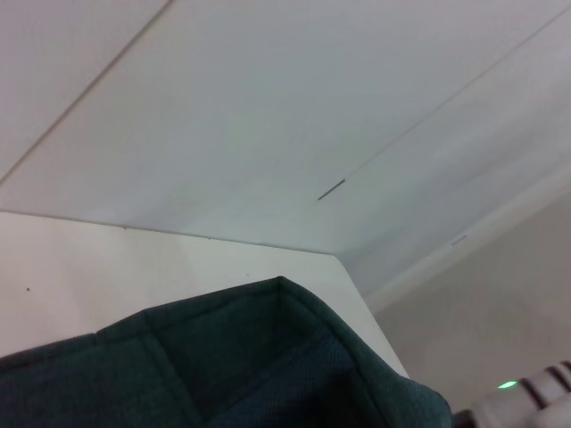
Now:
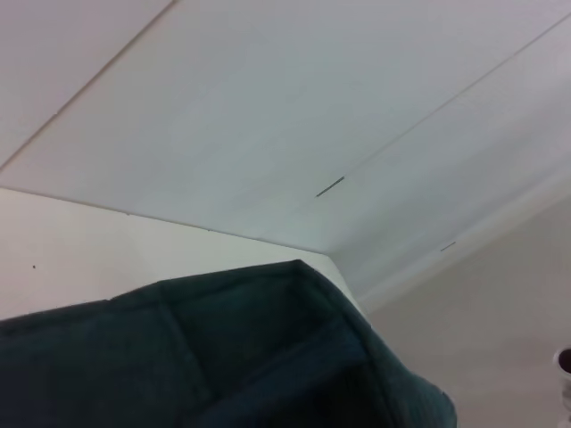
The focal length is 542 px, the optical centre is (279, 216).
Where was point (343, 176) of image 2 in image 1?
[344, 180]
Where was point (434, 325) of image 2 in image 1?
[446, 319]
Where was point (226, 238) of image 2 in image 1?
[227, 245]
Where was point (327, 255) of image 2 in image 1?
[334, 255]
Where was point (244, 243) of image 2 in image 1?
[246, 250]
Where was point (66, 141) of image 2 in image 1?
[55, 162]
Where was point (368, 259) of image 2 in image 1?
[375, 258]
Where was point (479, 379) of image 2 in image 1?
[494, 373]
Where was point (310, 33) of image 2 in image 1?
[296, 44]
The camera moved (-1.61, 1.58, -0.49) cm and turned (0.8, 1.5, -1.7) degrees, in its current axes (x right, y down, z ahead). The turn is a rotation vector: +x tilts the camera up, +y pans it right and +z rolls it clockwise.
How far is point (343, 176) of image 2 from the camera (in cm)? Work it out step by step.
Match in image 1: (344, 180)
Lens distortion: small
With the camera's turn undone = (344, 180) rotated by (-0.8, -1.5, 1.7) degrees = (331, 189)
Parallax in y = 189 - 176 = 13 px
Pixels from centre = 189 - 216 = -27 px
Depth = (focal length × move down - pixels from centre × move ahead) / parallax = (542 × 1.58 - (-27) × (-0.49)) / 13 = (856.36 - 13.23) / 13 = 843.13 / 13 = 64.9 cm
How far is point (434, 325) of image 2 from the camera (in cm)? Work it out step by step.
Match in image 1: (446, 319)
Lens distortion: small
With the camera's turn undone = (446, 319) rotated by (-0.8, -1.5, 1.7) degrees = (428, 331)
Parallax in x = 428 - 434 = -6 px, too small to triangulate
Depth by eye ≈ 141.4 cm
